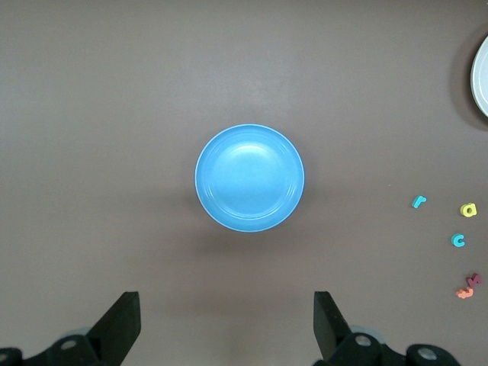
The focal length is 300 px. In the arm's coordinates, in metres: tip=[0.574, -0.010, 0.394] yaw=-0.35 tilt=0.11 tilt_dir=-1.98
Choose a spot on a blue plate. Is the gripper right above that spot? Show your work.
Blue plate: pixel (249, 175)
Spot straight below the gripper: (242, 177)
Error right in the image: about 0.014 m
Error up in the image: about 0.003 m
Image right, in the arm's axes = (cos(yaw), sin(yaw)) = (cos(-0.35), sin(-0.35)) = (0.939, -0.343)
Image up, in the arm's axes = (-sin(yaw), cos(yaw)) = (0.343, 0.939)
Move = error right * image right + error up * image up = 0.014 * (0.939, -0.343) + 0.003 * (0.343, 0.939) = (0.014, -0.002) m
Goal = tip + move = (0.574, -0.010) + (0.014, -0.002) = (0.588, -0.012) m
Length of the move = sqrt(0.014^2 + (-0.002)^2) = 0.014 m
Lined up (within 0.02 m)? 0.014 < 0.02, so yes
